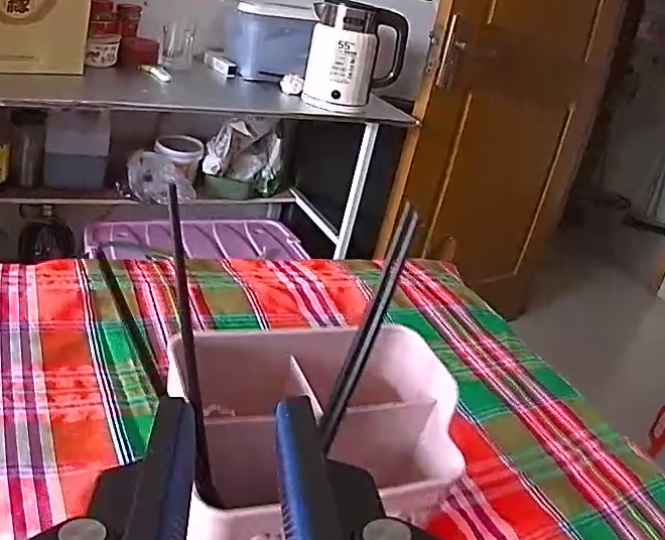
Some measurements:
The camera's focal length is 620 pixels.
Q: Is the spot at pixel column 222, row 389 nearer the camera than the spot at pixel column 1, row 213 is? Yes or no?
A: yes
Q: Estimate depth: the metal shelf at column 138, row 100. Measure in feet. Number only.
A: 3.7
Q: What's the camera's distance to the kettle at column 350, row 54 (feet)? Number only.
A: 4.2
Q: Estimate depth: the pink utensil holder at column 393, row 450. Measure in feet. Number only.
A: 1.1
